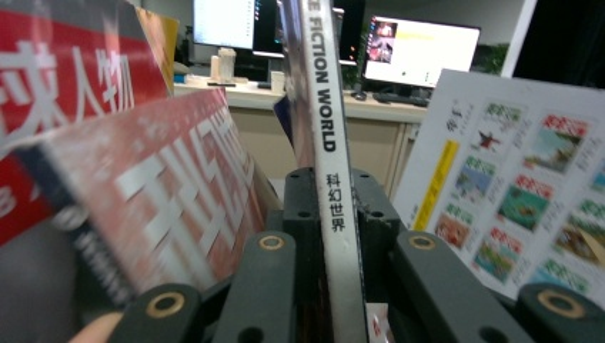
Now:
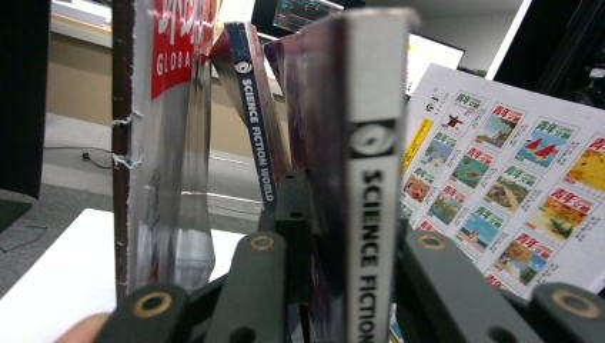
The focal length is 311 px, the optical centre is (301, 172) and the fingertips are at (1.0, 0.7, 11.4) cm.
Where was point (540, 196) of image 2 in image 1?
out of view
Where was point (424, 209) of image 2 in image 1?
[467, 259]
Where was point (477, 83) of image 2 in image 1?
[511, 87]
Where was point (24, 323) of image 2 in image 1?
out of view
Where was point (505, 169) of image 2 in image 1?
[577, 204]
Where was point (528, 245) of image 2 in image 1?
out of view
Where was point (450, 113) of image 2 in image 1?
[480, 130]
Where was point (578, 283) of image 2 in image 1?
out of view
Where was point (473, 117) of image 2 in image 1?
[514, 134]
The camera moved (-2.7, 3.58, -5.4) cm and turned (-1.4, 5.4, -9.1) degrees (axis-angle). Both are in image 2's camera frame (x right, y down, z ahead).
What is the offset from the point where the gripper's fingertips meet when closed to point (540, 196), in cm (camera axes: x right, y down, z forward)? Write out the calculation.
In image 1: out of view, so can't triangulate
Depth by eye ~ 20.4 cm
Right of the camera = (x - centre x) * depth / focal length = (540 - 301) * 20.4 / 311 = 15.7 cm
Down from the camera = (y - centre y) * depth / focal length = (196 - 172) * 20.4 / 311 = 1.6 cm
Offset = (right, down, depth) - fingertips = (15.7, 1.6, 20.4) - (1.0, 0.7, 11.4) = (14.7, 0.9, 9.0) cm
Between the fingers? no
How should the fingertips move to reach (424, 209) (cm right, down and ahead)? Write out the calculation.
In image 1: (467, 259)
Lens distortion: small
Without the rotation = (467, 259) rotated by (1.4, -5.4, 9.1) degrees = (416, 269)
Parallax in y = 269 - 209 = 60 px
Pixels from centre = 269 - 172 = 97 px
Depth = (focal length * move down - pixels from centre * move ahead) / parallax = (311 * 3.58 - 97 * (-5.4)) / 60 = (1113.38 - (-523.8)) / 60 = 1637.18 / 60 = 27.3 cm
Right of the camera = (x - centre x) * depth / focal length = (424 - 301) * 27.3 / 311 = 10.8 cm
Down from the camera = (y - centre y) * depth / focal length = (209 - 172) * 27.3 / 311 = 3.2 cm
Offset = (right, down, depth) - fingertips = (10.8, 3.2, 27.3) - (1.0, 0.7, 11.4) = (9.8, 2.5, 15.9) cm
Between the fingers? no
